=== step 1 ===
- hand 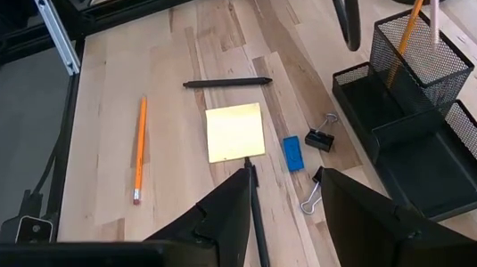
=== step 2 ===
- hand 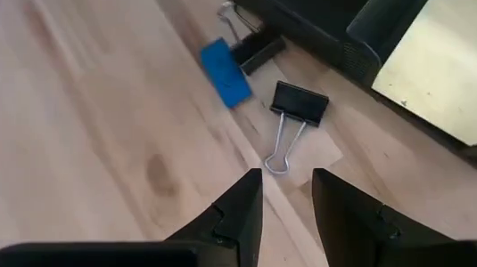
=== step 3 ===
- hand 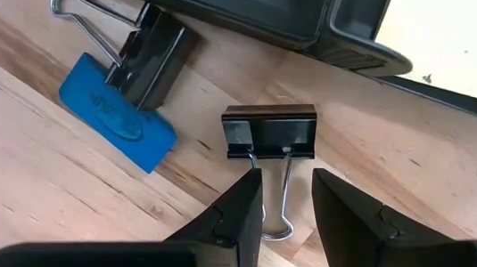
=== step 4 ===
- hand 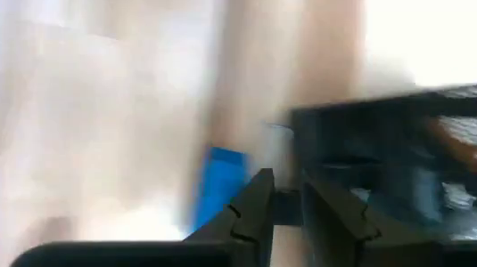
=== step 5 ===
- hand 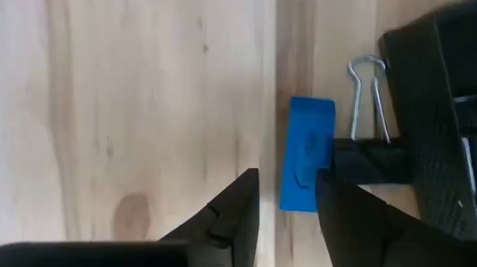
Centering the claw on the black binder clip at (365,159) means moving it 3.2 cm to the right and 0.2 cm up.
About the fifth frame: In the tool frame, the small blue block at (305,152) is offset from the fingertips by 0.7 cm to the right, 0.4 cm up and 1.5 cm forward.
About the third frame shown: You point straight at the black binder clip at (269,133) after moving 0.8 cm to the left and 1.9 cm up.
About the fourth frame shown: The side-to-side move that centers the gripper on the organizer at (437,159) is 8.2 cm to the right.
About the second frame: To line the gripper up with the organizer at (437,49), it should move 9.0 cm to the right and 4.1 cm up.
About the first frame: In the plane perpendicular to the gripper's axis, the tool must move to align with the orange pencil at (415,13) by 15.3 cm to the right and 6.4 cm up.
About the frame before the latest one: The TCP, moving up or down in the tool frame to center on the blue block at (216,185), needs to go 2.4 cm down.
